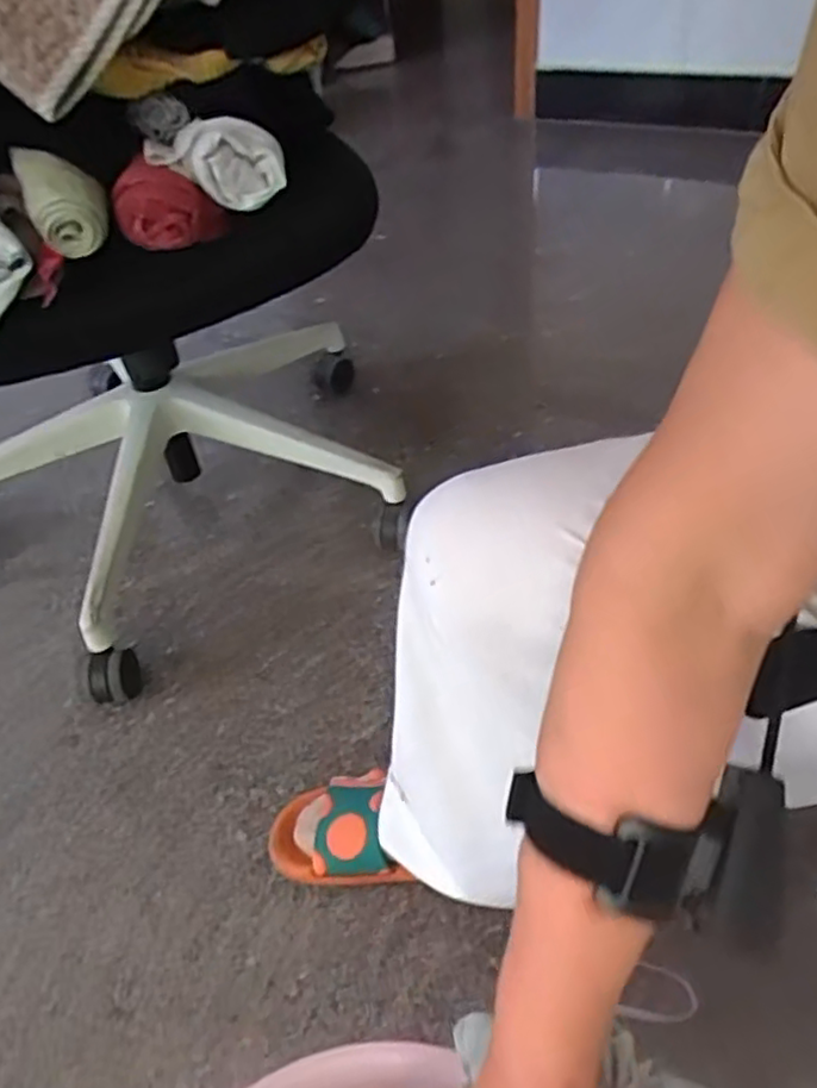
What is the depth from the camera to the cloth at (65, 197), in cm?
61.6
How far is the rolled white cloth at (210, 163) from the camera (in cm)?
64.7
